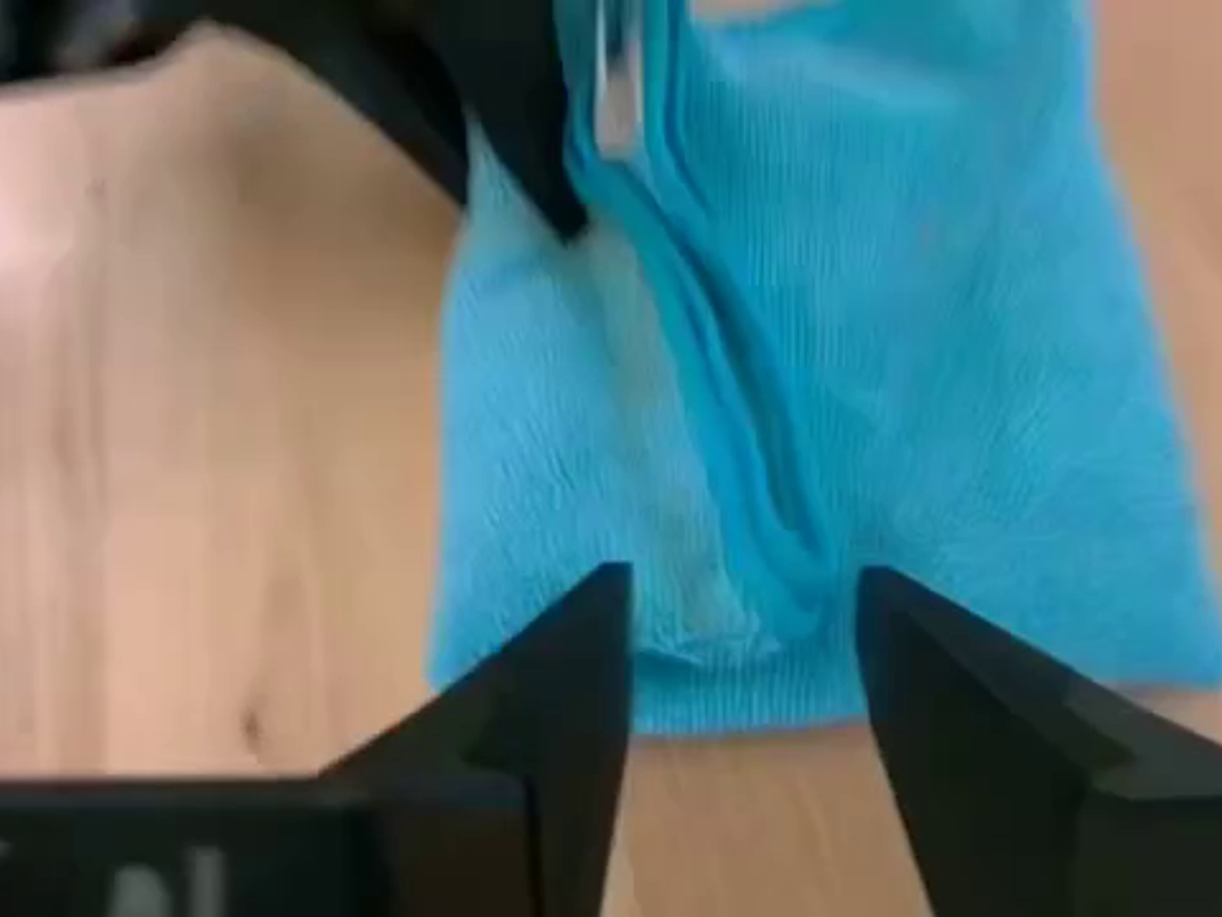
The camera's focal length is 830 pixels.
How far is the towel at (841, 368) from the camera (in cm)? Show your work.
Physical size ≈ 12.9 cm
Opposite edges: (444, 368), (1162, 368)
Apparent size = 1162 - 444 = 718 px
Distance from the camera = focal length × physical size / apparent size = 830 × 12.9 / 718 = 14.9 cm
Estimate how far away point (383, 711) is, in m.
0.150
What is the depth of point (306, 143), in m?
0.203
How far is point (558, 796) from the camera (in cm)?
6.4
